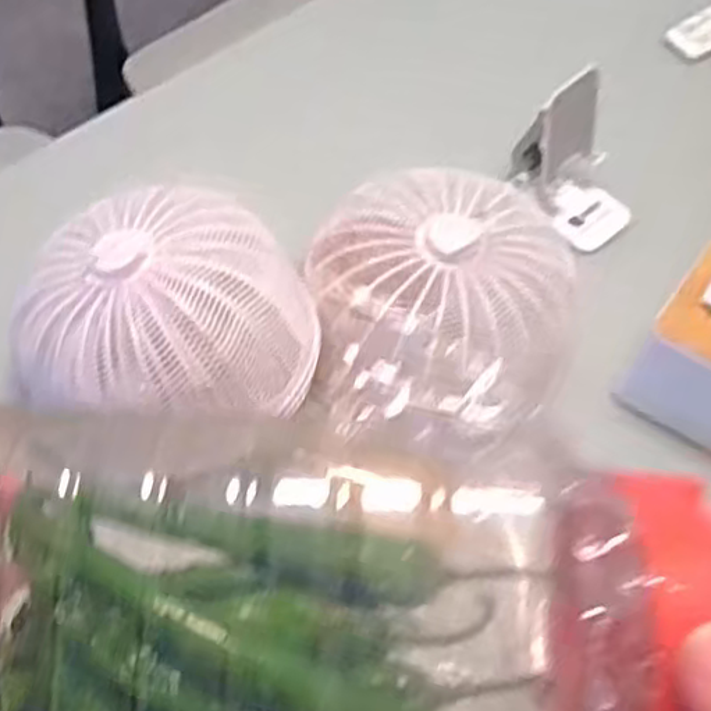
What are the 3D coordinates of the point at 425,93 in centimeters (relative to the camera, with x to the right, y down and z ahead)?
(6.6, -28.1, 107.6)

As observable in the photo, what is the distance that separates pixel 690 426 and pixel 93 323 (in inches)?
19.28

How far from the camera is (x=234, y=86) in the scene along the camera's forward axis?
1040mm

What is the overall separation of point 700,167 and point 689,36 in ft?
0.530

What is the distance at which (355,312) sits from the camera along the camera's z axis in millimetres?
736

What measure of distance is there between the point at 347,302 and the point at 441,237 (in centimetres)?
8.8

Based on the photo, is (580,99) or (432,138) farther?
(432,138)

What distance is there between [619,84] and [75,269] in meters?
0.641

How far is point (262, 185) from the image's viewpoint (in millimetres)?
1057

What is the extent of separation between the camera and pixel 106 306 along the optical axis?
64.0 centimetres

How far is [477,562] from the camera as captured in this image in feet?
1.166

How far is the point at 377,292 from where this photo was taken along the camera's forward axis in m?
0.740

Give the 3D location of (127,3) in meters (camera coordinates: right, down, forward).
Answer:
(-0.542, -0.808, 2.155)

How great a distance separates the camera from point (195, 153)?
102.9 cm

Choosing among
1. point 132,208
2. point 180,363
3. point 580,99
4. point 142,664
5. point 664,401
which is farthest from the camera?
point 580,99

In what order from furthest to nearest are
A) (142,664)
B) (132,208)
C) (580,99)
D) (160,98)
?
(160,98) → (580,99) → (132,208) → (142,664)

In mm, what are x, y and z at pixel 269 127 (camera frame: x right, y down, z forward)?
(-104, -251, 1054)

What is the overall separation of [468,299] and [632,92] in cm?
43.4

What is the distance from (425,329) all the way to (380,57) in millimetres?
458

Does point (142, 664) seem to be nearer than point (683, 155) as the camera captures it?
Yes

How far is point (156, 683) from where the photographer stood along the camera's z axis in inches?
12.65

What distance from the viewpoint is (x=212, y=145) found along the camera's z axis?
103.8cm
